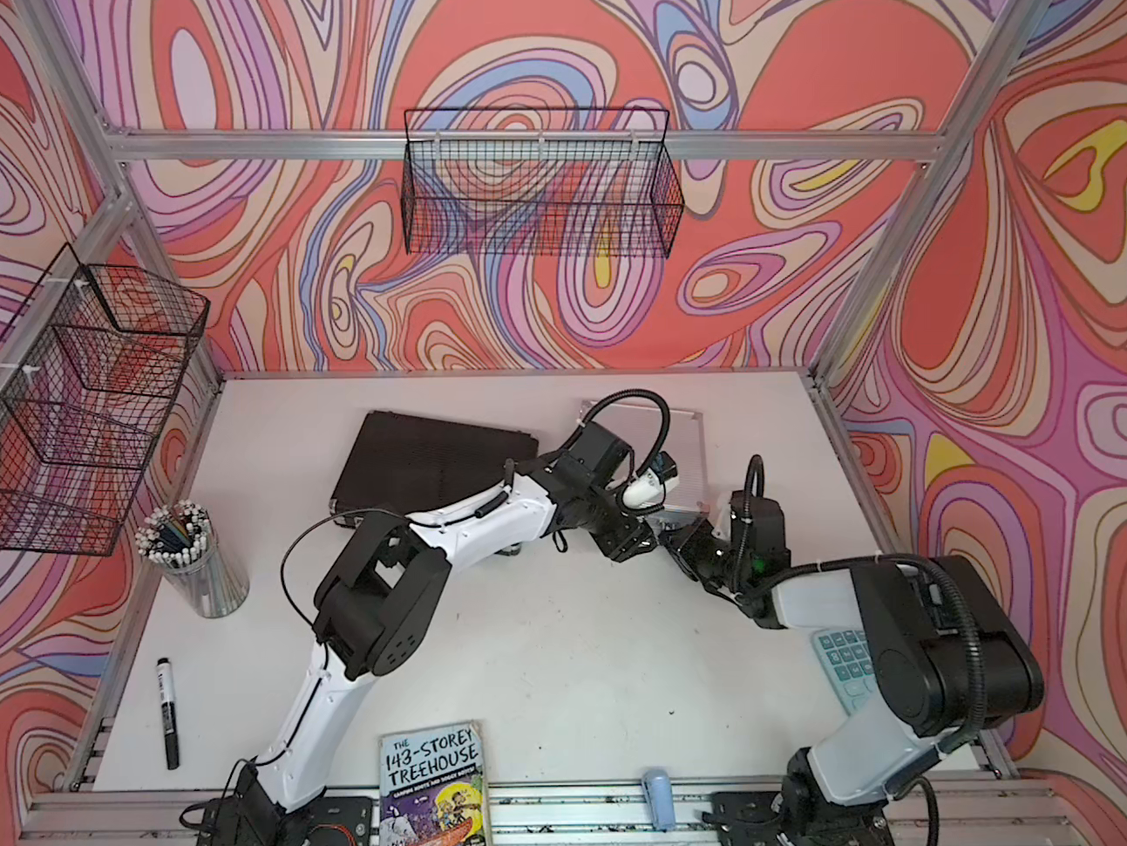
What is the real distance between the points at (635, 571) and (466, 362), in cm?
52.4
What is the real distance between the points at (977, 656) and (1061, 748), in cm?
50.4
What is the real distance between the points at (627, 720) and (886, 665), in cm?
39.4
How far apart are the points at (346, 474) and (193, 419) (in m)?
0.398
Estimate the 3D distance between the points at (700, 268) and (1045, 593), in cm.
65.5
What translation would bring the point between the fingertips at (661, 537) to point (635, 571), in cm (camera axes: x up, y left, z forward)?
-4.8, 4.5, -2.1
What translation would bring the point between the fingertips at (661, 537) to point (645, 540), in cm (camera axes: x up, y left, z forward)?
2.1, 6.2, -15.2
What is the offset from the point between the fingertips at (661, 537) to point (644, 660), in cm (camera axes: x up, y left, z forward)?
-15.3, 5.1, -10.1
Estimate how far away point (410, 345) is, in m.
1.209
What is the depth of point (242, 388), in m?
1.230
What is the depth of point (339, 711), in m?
0.585
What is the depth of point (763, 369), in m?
1.263
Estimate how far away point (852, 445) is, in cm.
117.5
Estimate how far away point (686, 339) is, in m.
1.208
